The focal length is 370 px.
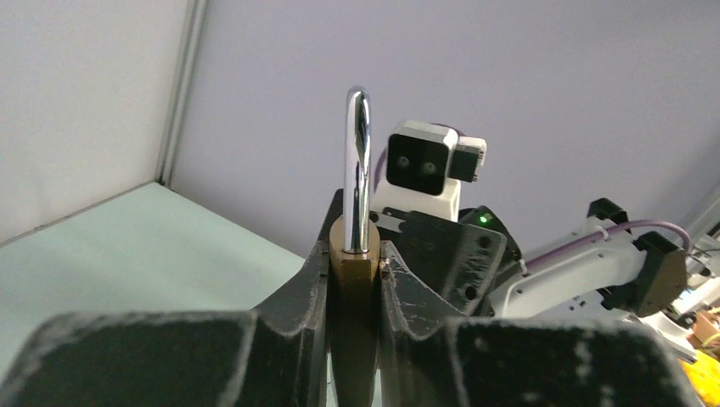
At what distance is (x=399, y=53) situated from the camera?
2.231 ft

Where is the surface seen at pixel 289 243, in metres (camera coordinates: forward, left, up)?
(0.875, 0.174, -0.095)

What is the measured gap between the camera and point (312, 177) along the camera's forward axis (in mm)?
805

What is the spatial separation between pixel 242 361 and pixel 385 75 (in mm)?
716

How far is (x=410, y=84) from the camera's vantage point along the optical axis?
2.283 ft

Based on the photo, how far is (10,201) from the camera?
0.534m

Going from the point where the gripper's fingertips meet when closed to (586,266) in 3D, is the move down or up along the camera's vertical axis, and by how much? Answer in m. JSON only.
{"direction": "down", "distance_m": 0.043}

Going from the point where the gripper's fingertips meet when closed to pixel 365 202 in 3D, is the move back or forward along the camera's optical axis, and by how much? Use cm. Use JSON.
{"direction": "back", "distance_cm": 4.5}

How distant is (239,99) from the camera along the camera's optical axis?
2.544 feet

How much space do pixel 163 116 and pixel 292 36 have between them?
13.18 inches

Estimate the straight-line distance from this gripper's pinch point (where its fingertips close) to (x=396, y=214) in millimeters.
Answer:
100

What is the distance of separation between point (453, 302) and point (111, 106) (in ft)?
2.280

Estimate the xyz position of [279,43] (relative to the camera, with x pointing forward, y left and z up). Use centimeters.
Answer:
(71.7, 16.4, 31.6)

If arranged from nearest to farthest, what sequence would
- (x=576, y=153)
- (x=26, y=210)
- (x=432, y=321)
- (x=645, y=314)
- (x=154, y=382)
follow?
(x=154, y=382), (x=432, y=321), (x=645, y=314), (x=26, y=210), (x=576, y=153)

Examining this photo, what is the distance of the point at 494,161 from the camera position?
2.346 feet

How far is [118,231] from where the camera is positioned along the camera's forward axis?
662 mm

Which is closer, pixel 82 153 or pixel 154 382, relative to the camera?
pixel 154 382

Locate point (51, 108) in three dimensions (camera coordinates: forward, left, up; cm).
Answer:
(53.0, 45.7, 14.0)

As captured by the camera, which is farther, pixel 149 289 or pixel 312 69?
pixel 312 69

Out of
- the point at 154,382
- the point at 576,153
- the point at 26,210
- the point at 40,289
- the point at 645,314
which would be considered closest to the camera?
the point at 154,382

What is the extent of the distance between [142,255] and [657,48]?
943mm

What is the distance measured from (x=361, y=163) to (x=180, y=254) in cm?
67.3

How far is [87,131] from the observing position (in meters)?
0.608

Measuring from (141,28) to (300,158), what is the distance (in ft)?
1.189

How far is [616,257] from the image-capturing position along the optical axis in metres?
0.356

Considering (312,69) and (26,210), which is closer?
(26,210)

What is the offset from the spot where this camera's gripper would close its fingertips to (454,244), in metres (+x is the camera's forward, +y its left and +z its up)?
(0.064, -0.055, -0.005)
